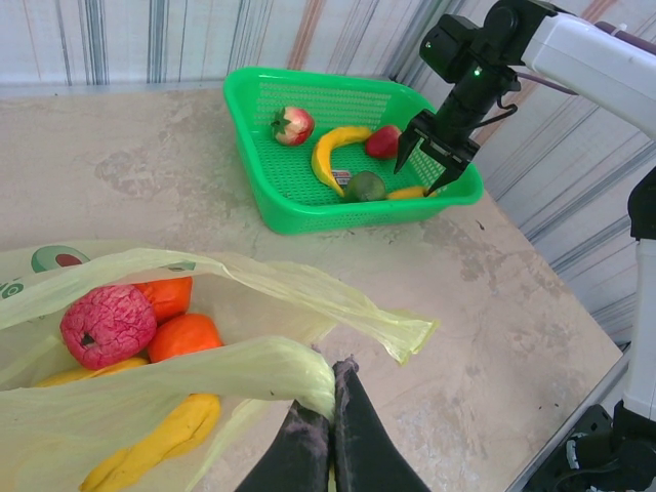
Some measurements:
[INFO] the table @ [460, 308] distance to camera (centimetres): 59.3
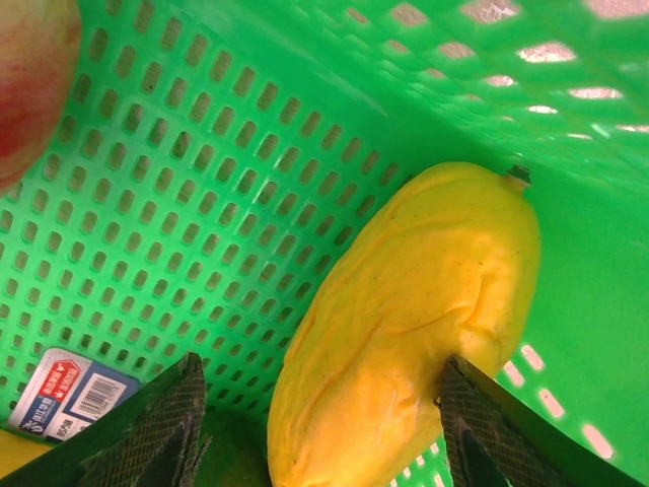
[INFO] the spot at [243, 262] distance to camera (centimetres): 12.3
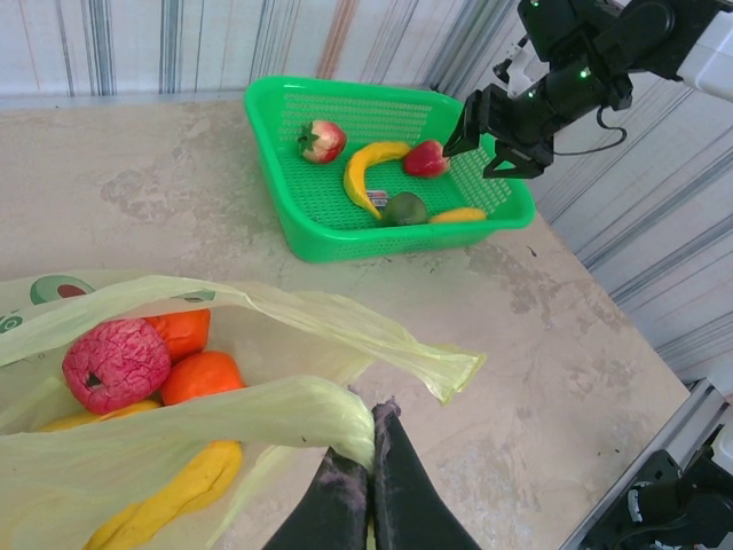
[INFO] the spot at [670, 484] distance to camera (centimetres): 48.1
